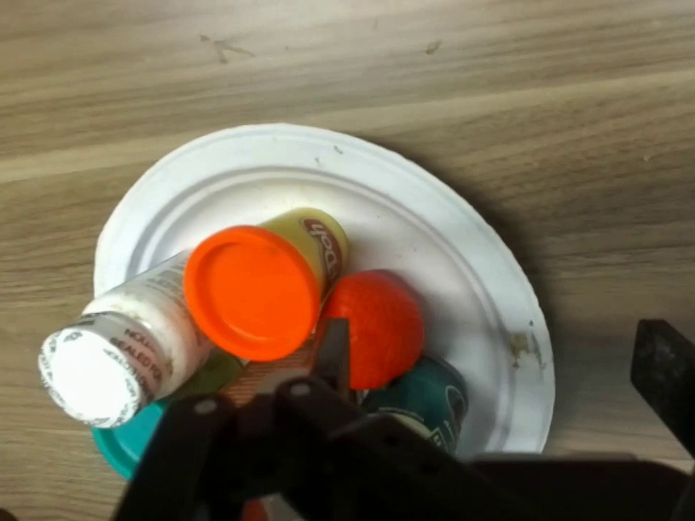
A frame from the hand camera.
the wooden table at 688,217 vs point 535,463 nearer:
point 535,463
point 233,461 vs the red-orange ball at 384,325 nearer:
point 233,461
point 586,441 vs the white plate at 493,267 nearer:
white plate at 493,267
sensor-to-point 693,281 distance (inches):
7
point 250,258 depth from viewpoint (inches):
7
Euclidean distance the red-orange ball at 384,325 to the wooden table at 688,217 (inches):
5
